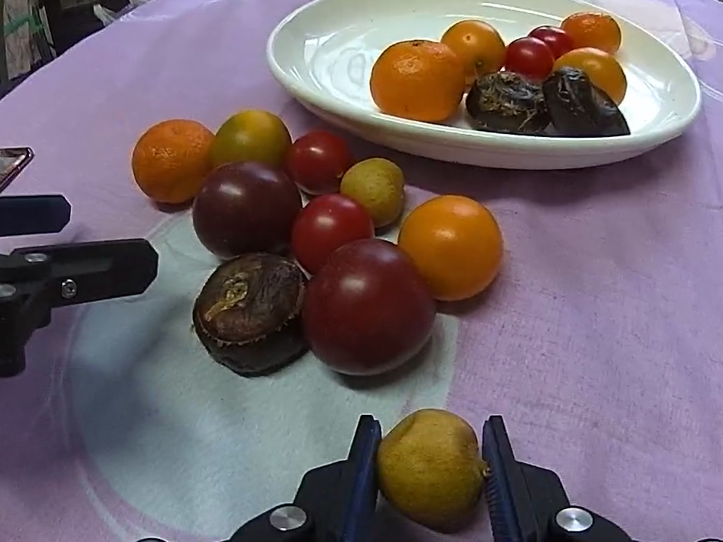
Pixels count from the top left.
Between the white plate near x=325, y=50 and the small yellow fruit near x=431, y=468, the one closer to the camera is the small yellow fruit.
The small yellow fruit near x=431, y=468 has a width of 2.5 centimeters.
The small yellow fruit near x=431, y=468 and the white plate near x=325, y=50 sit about 26.8 centimeters from each other.
